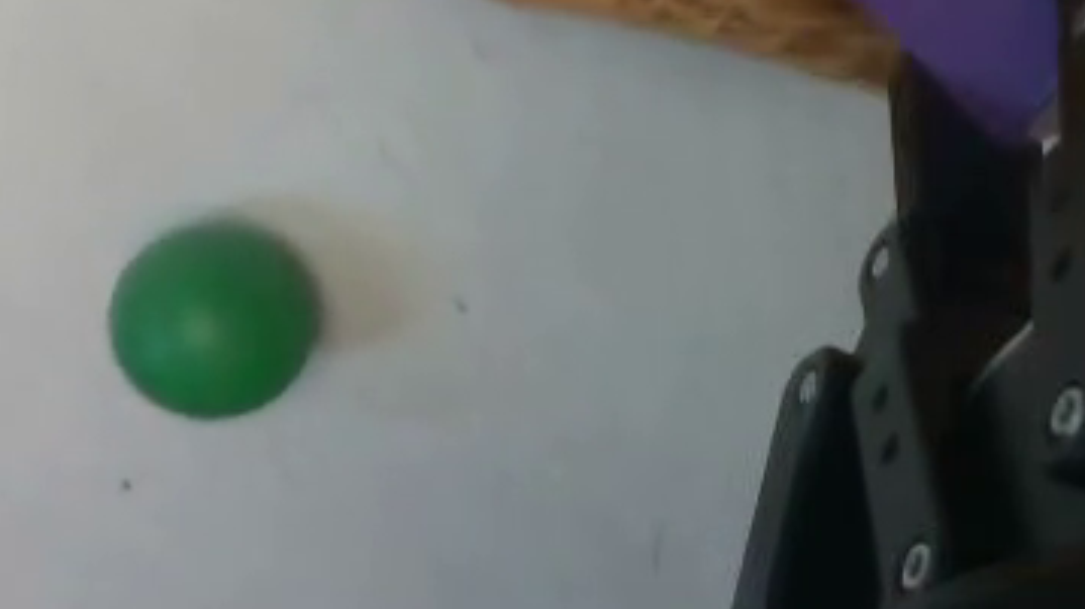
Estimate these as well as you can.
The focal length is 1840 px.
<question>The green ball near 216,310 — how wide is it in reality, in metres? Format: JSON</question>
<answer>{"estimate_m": 0.045}</answer>
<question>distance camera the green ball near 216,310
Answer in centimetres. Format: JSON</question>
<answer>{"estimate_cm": 40.0}</answer>
